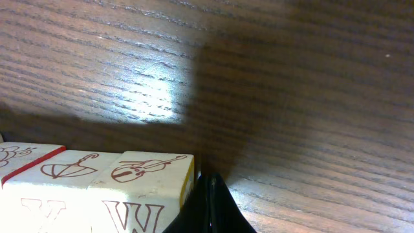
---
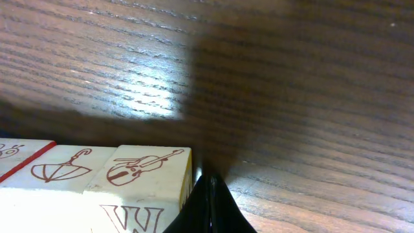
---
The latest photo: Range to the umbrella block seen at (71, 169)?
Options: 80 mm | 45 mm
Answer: 80 mm
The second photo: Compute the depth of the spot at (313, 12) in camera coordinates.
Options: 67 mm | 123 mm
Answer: 67 mm
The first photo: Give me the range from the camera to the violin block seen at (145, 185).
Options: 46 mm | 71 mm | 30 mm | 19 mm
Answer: 71 mm
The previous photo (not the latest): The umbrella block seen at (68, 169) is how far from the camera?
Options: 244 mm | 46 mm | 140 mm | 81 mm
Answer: 81 mm
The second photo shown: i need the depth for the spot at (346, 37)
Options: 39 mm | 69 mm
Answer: 69 mm
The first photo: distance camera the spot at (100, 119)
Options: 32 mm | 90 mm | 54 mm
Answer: 90 mm
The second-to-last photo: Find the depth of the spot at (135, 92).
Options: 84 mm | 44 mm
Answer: 84 mm
